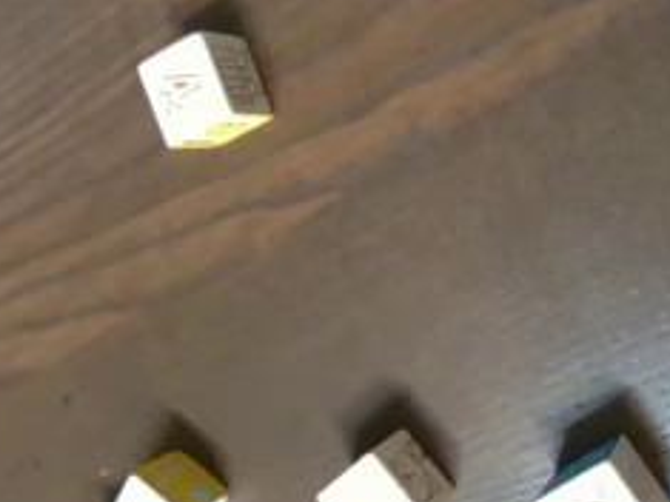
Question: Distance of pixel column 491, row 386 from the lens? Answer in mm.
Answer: about 319 mm

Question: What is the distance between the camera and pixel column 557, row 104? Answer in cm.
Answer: about 29.8 cm

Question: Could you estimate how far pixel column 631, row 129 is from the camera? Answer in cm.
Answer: about 28.8 cm

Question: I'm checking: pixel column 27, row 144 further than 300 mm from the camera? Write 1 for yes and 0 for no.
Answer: 1

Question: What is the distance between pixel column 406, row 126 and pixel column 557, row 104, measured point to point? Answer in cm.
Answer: about 5.4 cm

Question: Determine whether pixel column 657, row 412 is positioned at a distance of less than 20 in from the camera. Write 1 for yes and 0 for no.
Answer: 1

